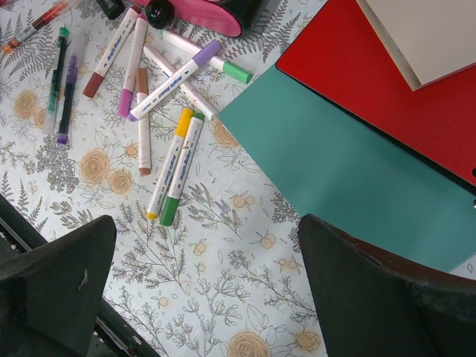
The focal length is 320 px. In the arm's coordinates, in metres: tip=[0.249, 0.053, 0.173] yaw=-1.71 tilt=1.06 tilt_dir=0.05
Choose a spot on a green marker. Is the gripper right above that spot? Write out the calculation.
Green marker: pixel (171, 204)
Going straight down, the gripper lands at: (264, 226)
Error right in the picture ≈ -0.093 m
Error up in the picture ≈ 0.024 m
Picture right, in the arm's axes = (cos(yaw), sin(yaw)) = (cos(-1.71), sin(-1.71)) = (-0.139, -0.990)
Picture up, in the arm's axes = (-sin(yaw), cos(yaw)) = (0.990, -0.139)
Move = error right × picture right + error up × picture up = -0.093 × (-0.139, -0.990) + 0.024 × (0.990, -0.139) = (0.037, 0.089) m
Target = tip + move = (0.249, 0.053) + (0.037, 0.089) = (0.286, 0.142) m
Length of the move = √(0.037² + 0.089²) = 0.096 m
Lined up (within 0.02 m)? 0.096 ≥ 0.02, so no
